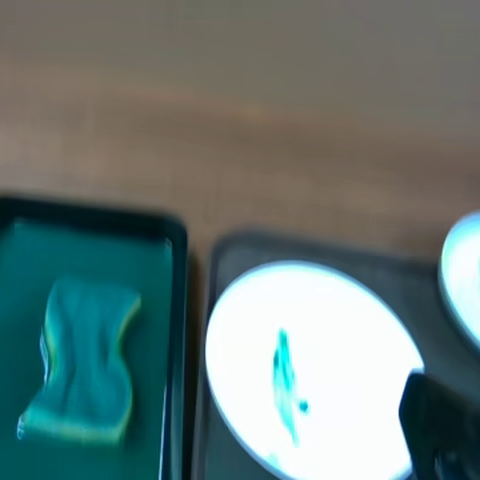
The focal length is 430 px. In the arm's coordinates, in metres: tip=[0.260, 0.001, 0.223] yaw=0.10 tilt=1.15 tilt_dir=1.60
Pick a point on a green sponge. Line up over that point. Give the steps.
Green sponge: at (80, 408)
Where the gripper would land: below the image
Offset right in the image ≈ -0.037 m
Offset up in the image ≈ 0.060 m
Image right, in the arm's axes = (cos(yaw), sin(yaw)) = (cos(0.10), sin(0.10)) = (0.995, 0.100)
Image up, in the arm's axes = (-sin(yaw), cos(yaw)) = (-0.100, 0.995)
Move = offset right · image right + offset up · image up = -0.037 · (0.995, 0.100) + 0.060 · (-0.100, 0.995) = (-0.043, 0.056) m
New position = tip + move = (0.260, 0.001) + (-0.043, 0.056) = (0.217, 0.057) m
Distance to move = √((-0.043)² + 0.056²) = 0.071 m
Lined up to begin with (within 0.02 m)? 0.071 ≥ 0.02, so no
